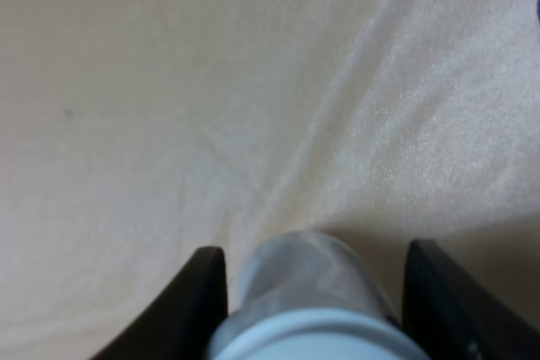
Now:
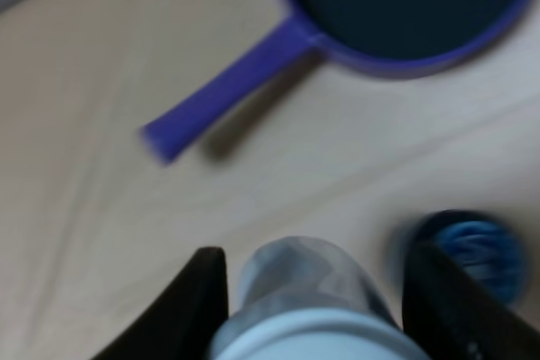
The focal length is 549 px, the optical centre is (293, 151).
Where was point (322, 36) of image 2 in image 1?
out of view
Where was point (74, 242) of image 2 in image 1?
[314, 153]
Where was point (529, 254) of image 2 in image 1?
out of view
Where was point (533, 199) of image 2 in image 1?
out of view
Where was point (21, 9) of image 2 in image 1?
out of view
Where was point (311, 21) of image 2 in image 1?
out of view
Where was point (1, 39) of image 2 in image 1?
out of view
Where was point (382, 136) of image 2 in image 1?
out of view
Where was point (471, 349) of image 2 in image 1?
on the gripper
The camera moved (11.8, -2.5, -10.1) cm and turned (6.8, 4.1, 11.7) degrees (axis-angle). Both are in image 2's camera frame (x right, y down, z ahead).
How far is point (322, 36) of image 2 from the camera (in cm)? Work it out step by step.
Match in image 1: out of view, so can't triangulate
Estimated depth ≈ 30.6 cm
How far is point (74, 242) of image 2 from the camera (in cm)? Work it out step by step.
Match in image 1: (314, 153)
Lens distortion: small
Corrected for the turn = (314, 153) rotated by (-6.8, -4.1, -11.7) degrees = (282, 218)
Shift in x = 282 - 74 = 208 px
Pixels from centre = 282 - 293 = -11 px
Depth = (focal length * move right - pixels from centre * move ahead) / shift = (549 * 11.8 - (-11) * (-10.1)) / 208 = (6478.2 - 111.1) / 208 = 6367.1 / 208 = 30.6 cm
